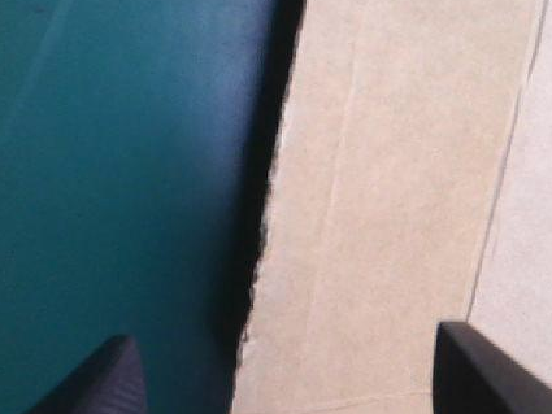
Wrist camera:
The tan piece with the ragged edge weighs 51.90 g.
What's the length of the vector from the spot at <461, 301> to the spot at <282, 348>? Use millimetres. 69 millimeters
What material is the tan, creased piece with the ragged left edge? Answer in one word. Cardboard
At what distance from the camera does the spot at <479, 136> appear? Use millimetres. 227 millimeters
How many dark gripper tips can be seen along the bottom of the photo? There are two dark gripper tips.
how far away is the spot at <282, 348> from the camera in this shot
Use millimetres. 212 millimeters
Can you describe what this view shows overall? This is a close-up looking at a piece of brown cardboard with a rough edge, next to a dark teal surface on the left. A paler strip runs along the right side, and two dark, blurry gripper tips poke in at the bottom corners.
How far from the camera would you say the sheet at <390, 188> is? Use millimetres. 222 millimeters
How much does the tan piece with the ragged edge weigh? It weighs 51.90 g.
